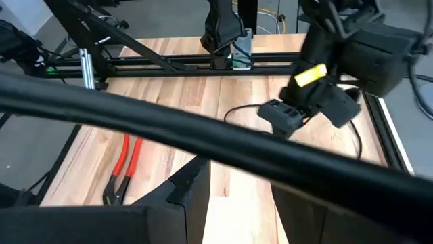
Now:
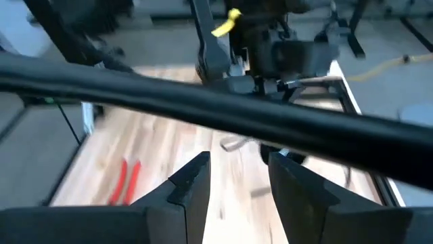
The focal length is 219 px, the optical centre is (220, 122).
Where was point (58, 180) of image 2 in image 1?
[62, 152]
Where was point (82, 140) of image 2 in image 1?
hidden
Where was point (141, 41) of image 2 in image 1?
[147, 12]
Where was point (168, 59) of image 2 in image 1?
[174, 32]
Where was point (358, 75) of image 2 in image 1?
hidden
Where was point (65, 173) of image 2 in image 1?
[68, 145]
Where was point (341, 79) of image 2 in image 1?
hidden
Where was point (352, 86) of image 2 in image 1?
hidden
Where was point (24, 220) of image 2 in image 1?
on the gripper
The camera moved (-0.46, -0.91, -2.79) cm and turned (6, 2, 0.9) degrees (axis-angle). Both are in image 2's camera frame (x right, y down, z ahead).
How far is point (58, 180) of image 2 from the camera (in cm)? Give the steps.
Match in image 1: (62, 152)
Lens distortion: small
Corrected for the turn = (62, 152) rotated by (-6, -2, -0.9) degrees = (47, 180)
Parallax in x = 47 - 58 = -11 px
Pixels from centre = 47 - 220 = -173 px
Depth = (focal length × move right - pixels from centre × move ahead) / parallax = (219 × (-0.46) - (-173) × (-2.79)) / (-11) = (-100.74 - 482.67) / (-11) = -583.41 / (-11) = 53.0 cm
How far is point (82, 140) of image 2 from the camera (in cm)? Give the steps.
Match in image 1: hidden, so can't triangulate
Depth by eye ≈ 61.7 cm
